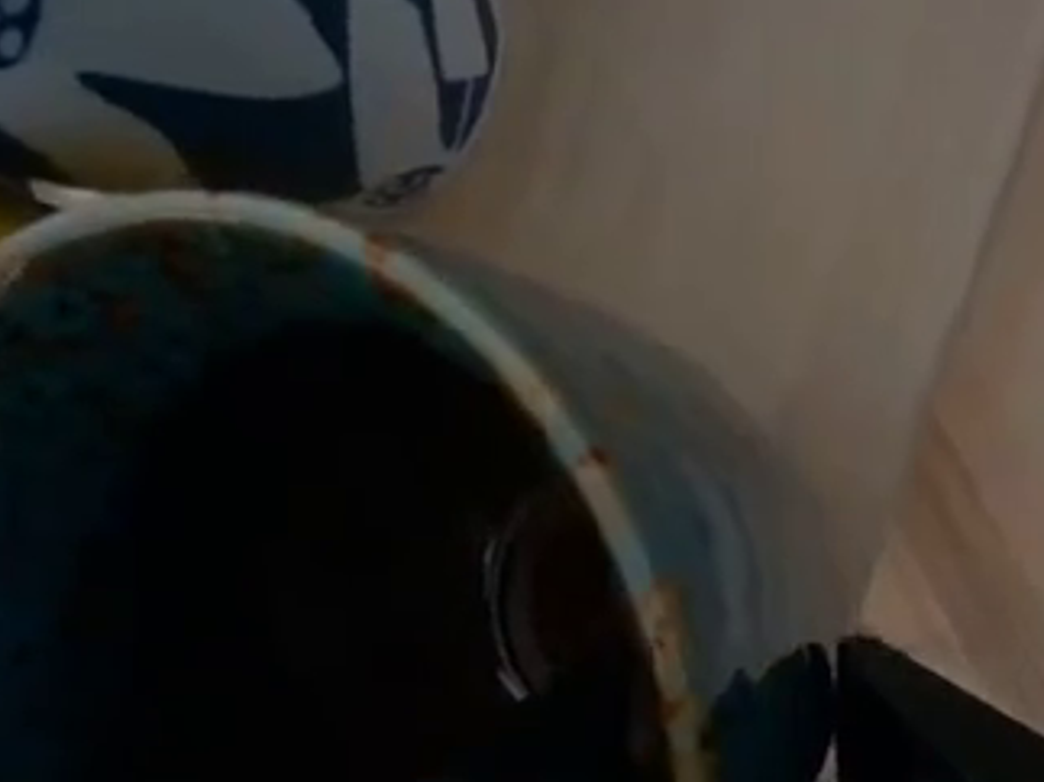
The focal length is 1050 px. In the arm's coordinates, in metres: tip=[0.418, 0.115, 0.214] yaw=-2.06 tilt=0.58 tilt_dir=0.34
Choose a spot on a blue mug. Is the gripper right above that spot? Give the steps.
Blue mug: pixel (108, 53)
Where the gripper would land: (1018, 591)
Gap right in the image ≈ -0.074 m
Gap up in the image ≈ 0.075 m
Image right, in the arm's axes = (cos(yaw), sin(yaw)) = (cos(-2.06), sin(-2.06)) = (-0.470, -0.883)
Image up, in the arm's axes = (-sin(yaw), cos(yaw)) = (0.883, -0.470)
Move = gap right × image right + gap up × image up = -0.074 × (-0.470, -0.883) + 0.075 × (0.883, -0.470) = (0.101, 0.030) m
Goal = tip + move = (0.418, 0.115) + (0.101, 0.030) = (0.519, 0.145) m
Length of the move = √(0.101² + 0.030²) = 0.105 m
Lined up (within 0.02 m)? 0.105 ≥ 0.02, so no
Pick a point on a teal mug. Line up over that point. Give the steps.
Teal mug: pixel (295, 505)
Where the gripper would land: (1018, 591)
Gap right in the image ≈ -0.076 m
Gap up in the image ≈ 0.021 m
Image right, in the arm's axes = (cos(yaw), sin(yaw)) = (cos(-2.06), sin(-2.06)) = (-0.470, -0.883)
Image up, in the arm's axes = (-sin(yaw), cos(yaw)) = (0.883, -0.470)
Move = gap right × image right + gap up × image up = -0.076 × (-0.470, -0.883) + 0.021 × (0.883, -0.470) = (0.054, 0.057) m
Goal = tip + move = (0.418, 0.115) + (0.054, 0.057) = (0.472, 0.172) m
Length of the move = √(0.054² + 0.057²) = 0.079 m
Lined up already (within 0.02 m)? 0.079 ≥ 0.02, so no
